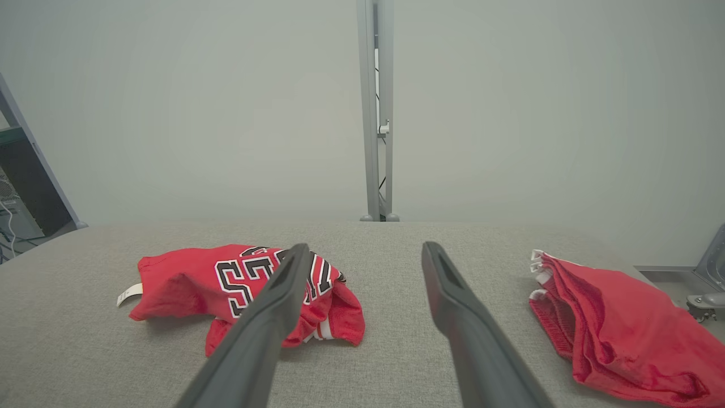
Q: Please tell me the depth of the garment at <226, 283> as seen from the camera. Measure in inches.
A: 10 inches.
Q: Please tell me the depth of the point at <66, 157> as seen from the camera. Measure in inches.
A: 31 inches.
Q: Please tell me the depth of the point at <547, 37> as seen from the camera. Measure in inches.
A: 22 inches.
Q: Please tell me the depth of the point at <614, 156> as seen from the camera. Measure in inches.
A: 26 inches.
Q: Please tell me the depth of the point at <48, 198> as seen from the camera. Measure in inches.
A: 56 inches.
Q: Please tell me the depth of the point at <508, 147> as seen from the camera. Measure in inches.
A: 27 inches.
